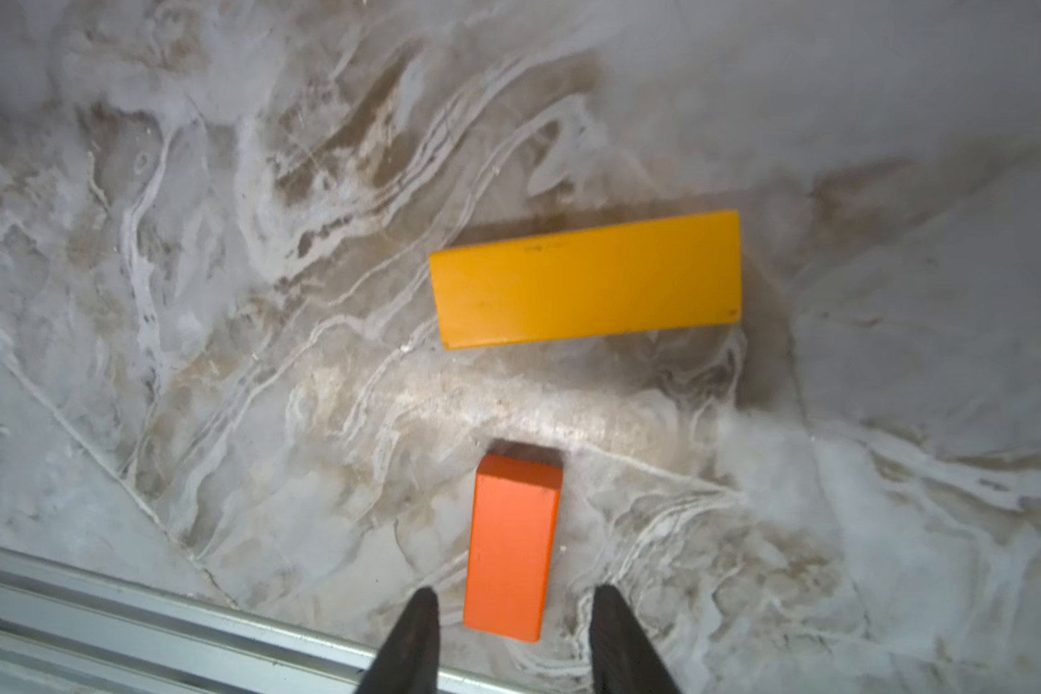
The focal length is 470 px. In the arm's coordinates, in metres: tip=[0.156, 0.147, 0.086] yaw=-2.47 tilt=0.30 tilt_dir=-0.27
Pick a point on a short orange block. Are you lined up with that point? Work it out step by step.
Short orange block: pixel (513, 545)
Where the gripper would land: (558, 449)
Gap right in the picture ~ -0.013 m
Gap up in the picture ~ -0.028 m
Picture right, in the arm's axes = (cos(yaw), sin(yaw)) = (cos(-2.47), sin(-2.47)) = (-0.783, -0.622)
Picture up, in the arm's axes = (-sin(yaw), cos(yaw)) = (0.622, -0.783)
Move = gap right * picture right + gap up * picture up = -0.013 * (-0.783, -0.622) + (-0.028) * (0.622, -0.783) = (-0.007, 0.030) m
Target = tip + move = (0.156, 0.147) + (-0.007, 0.030) = (0.149, 0.177) m
Distance to move = sqrt((-0.007)**2 + 0.030**2) = 0.031 m
Lined up (within 0.02 m)? 0.031 >= 0.02, so no
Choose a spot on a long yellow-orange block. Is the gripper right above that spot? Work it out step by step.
Long yellow-orange block: pixel (585, 279)
Where the gripper would land: (558, 449)
Gap right in the picture ~ 0.009 m
Gap up in the picture ~ 0.058 m
Picture right, in the arm's axes = (cos(yaw), sin(yaw)) = (cos(-2.47), sin(-2.47)) = (-0.783, -0.622)
Picture up, in the arm's axes = (-sin(yaw), cos(yaw)) = (0.622, -0.783)
Move = gap right * picture right + gap up * picture up = 0.009 * (-0.783, -0.622) + 0.058 * (0.622, -0.783) = (0.029, -0.051) m
Target = tip + move = (0.156, 0.147) + (0.029, -0.051) = (0.185, 0.096) m
Distance to move = sqrt(0.029**2 + (-0.051)**2) = 0.059 m
Lined up (within 0.02 m)? 0.059 >= 0.02, so no
